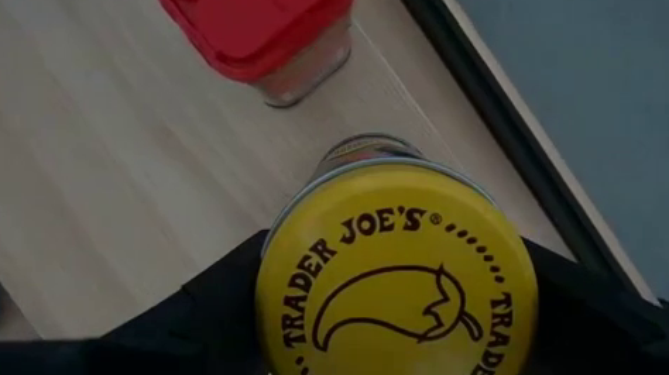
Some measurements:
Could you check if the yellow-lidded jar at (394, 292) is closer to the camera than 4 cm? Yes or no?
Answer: No
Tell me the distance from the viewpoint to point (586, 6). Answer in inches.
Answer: I'd say 42.7 in.
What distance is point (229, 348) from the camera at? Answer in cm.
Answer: Looks like 6.8 cm.
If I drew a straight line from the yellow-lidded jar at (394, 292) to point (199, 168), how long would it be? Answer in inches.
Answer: 6.0 in
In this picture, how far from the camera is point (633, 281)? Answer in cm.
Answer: About 31.6 cm from the camera.
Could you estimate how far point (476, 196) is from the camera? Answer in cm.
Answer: Depth: 7.3 cm.
